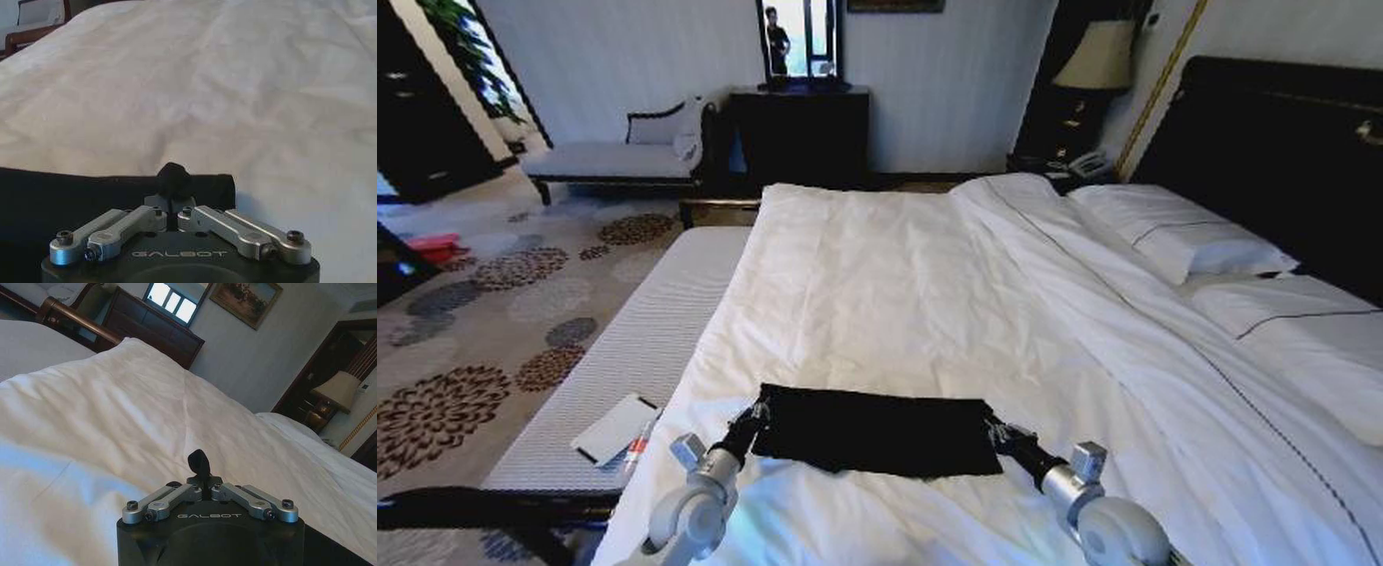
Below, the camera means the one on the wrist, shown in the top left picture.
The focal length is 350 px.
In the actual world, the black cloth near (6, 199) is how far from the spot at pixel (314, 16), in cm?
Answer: 64.2 cm.
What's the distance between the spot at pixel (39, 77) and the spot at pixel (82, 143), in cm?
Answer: 32.2 cm.
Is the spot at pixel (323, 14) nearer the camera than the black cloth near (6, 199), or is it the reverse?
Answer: The black cloth near (6, 199).
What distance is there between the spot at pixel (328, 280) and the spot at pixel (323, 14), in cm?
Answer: 60.2 cm.
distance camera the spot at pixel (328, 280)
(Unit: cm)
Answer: 22.4 cm.
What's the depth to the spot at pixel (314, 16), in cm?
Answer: 68.5 cm.
